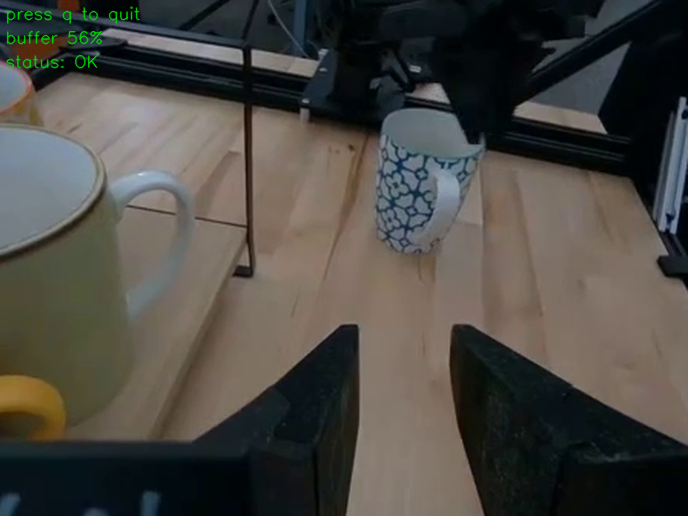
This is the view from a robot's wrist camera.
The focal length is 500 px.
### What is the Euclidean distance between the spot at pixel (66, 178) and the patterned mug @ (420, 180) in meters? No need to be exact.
Estimated: 0.25 metres.

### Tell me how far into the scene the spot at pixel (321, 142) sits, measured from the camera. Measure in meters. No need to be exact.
Looks like 0.58 metres.

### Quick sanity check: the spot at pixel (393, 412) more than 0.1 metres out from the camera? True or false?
true

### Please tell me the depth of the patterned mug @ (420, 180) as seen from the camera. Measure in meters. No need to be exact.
Depth: 0.39 metres.

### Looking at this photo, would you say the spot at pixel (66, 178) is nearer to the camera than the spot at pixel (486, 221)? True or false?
true

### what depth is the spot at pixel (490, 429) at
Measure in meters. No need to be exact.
Close to 0.08 metres.

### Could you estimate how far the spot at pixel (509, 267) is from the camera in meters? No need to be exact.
It's 0.45 metres away.

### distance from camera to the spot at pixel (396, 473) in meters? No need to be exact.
The spot at pixel (396, 473) sits about 0.29 metres away.

